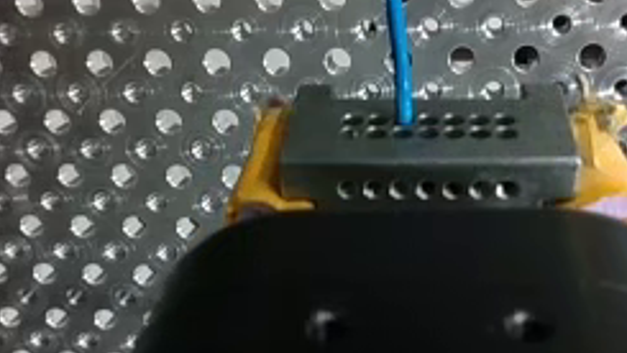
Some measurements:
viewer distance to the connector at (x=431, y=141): 125 mm
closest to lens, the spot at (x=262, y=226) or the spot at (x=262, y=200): the spot at (x=262, y=226)
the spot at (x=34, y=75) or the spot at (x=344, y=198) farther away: the spot at (x=34, y=75)
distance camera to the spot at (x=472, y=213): 91 mm
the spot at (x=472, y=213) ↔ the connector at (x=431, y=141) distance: 35 mm
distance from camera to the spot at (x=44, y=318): 318 mm
